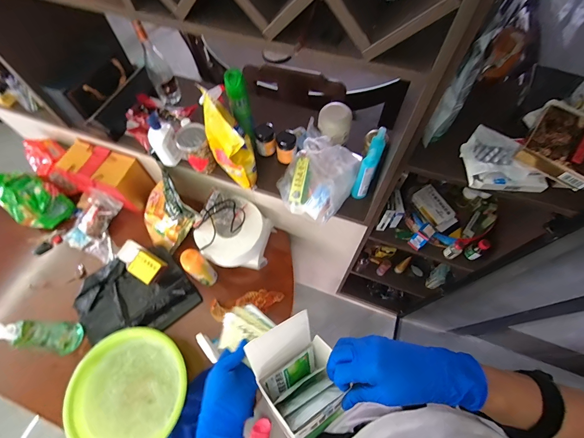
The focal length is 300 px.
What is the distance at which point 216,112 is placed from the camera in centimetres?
76.4

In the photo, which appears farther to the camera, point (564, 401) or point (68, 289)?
point (68, 289)

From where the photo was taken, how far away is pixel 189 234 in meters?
1.082

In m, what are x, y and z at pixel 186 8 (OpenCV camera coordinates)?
(-0.177, -0.355, 0.502)

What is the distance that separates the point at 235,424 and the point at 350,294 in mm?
1300

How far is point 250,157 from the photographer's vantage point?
0.884 meters

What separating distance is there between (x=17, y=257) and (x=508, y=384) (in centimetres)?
159.0

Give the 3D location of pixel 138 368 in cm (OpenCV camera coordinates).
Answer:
(-46.5, 45.3, 90.2)

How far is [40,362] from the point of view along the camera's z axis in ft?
3.245

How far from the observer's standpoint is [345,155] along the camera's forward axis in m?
0.829

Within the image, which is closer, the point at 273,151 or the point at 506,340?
the point at 273,151

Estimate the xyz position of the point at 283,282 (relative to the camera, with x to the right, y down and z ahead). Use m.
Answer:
(-0.030, 0.222, 1.044)

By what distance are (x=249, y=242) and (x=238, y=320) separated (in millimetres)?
526

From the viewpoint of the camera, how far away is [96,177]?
104.8 centimetres

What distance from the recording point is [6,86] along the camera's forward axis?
41.02 inches

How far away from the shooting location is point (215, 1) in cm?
47.8

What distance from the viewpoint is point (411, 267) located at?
4.096 ft

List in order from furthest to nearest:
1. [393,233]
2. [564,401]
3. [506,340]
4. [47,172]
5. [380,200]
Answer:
1. [506,340]
2. [47,172]
3. [393,233]
4. [380,200]
5. [564,401]

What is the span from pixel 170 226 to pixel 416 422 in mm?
927

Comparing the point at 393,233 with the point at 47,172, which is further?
the point at 47,172

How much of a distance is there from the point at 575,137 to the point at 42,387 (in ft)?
5.146

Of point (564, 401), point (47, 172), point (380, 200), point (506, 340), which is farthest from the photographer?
point (506, 340)

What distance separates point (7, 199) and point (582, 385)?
2539 millimetres
